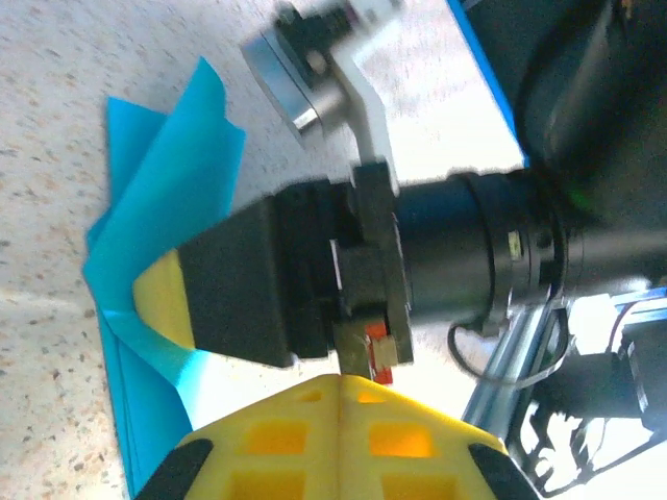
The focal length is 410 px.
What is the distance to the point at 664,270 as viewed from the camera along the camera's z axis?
0.136m

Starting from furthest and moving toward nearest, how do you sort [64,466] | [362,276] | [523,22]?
[523,22], [64,466], [362,276]

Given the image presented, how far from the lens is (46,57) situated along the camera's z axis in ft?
0.544

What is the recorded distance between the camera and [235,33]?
0.800 feet

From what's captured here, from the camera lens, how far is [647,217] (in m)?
0.106

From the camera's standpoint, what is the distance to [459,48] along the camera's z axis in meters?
0.504

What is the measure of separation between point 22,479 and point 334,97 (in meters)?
0.160

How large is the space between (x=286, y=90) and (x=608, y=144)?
101 mm

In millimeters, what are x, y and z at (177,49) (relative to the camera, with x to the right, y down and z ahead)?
(-82, -105, 212)

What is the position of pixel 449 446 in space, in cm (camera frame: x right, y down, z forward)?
(1.8, 3.1, 6.3)

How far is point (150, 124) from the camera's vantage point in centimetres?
18.8

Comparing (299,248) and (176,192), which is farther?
(176,192)

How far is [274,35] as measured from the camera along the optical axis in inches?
5.51

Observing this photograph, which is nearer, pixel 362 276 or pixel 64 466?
pixel 362 276

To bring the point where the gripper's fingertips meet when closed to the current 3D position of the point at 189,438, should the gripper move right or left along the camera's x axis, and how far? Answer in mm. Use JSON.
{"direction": "left", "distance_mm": 25}

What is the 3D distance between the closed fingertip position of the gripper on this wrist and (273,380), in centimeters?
11.1

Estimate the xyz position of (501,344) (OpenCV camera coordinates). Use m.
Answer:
(0.150, 0.084, 0.359)

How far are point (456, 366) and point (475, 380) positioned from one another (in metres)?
0.026

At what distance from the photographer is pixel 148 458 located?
0.149m

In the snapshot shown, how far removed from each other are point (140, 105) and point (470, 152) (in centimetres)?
34.5

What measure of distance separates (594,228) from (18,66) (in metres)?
0.219

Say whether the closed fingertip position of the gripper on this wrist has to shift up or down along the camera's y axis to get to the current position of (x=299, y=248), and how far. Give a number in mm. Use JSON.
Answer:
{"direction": "up", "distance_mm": 35}

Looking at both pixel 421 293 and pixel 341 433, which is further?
pixel 421 293

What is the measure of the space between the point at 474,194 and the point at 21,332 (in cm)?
16.1

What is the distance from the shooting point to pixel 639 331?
0.331 m

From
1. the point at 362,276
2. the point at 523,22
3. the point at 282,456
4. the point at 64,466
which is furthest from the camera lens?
the point at 523,22

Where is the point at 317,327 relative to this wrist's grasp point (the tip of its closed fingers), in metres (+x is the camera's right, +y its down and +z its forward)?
(-0.007, -0.007, 0.048)
